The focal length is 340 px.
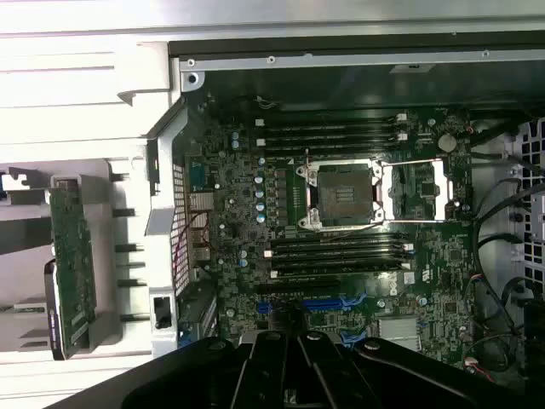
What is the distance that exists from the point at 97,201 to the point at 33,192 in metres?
0.068

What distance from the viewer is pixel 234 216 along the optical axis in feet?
1.174

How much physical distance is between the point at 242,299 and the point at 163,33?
30.4 centimetres

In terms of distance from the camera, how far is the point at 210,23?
367mm

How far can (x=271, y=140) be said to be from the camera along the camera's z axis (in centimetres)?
35.3

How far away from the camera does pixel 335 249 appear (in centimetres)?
36.1

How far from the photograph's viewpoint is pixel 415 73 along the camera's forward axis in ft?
0.828

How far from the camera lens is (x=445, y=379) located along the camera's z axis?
0.272ft

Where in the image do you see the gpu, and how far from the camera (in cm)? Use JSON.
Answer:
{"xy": [72, 264], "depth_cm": 31.7}

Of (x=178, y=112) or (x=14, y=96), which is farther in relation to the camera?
(x=14, y=96)

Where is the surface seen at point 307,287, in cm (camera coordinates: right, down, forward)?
(3.9, 8.5, 36.1)

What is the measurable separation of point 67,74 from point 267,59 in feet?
0.916

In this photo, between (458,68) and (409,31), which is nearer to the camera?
(458,68)

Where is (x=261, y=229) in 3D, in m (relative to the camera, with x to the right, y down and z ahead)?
(-0.011, 0.023, 0.360)

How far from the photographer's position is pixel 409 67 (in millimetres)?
239

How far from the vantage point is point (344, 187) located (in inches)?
14.13

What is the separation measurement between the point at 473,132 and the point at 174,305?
1.166ft

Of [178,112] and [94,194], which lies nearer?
[178,112]
